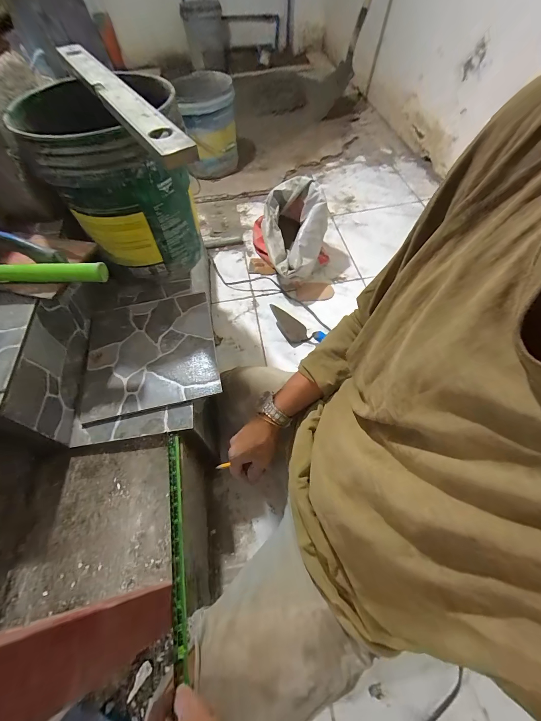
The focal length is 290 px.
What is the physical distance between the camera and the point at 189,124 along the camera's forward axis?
44.00 inches

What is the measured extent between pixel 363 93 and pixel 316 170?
0.690 m

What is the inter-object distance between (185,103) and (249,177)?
347 mm

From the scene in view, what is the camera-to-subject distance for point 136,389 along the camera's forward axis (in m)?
0.583

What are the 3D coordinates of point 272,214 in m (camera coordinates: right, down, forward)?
(0.006, -0.482, 0.972)

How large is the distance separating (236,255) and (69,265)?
70.3cm

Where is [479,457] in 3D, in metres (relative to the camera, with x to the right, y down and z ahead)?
(0.127, 0.059, 0.178)

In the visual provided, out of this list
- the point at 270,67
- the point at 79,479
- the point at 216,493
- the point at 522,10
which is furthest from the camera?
the point at 270,67

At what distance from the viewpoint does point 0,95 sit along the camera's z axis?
53.0 centimetres

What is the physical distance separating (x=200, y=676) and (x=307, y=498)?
262 millimetres

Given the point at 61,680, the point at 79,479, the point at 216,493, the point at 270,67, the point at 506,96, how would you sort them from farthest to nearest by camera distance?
1. the point at 270,67
2. the point at 506,96
3. the point at 216,493
4. the point at 79,479
5. the point at 61,680

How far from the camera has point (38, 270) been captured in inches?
19.19

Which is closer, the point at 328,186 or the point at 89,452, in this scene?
the point at 89,452

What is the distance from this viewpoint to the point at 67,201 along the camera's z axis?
0.563 meters

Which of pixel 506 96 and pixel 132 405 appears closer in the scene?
pixel 132 405

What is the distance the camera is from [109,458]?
0.542 m

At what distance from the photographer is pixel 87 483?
52.0 cm

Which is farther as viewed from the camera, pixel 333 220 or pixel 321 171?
pixel 321 171

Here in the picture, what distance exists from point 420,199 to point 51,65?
1.397m

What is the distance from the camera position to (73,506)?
50.0 centimetres

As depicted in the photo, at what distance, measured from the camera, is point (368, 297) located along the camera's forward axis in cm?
42.1

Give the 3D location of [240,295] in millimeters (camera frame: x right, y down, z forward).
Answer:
(-105, -230, 1038)
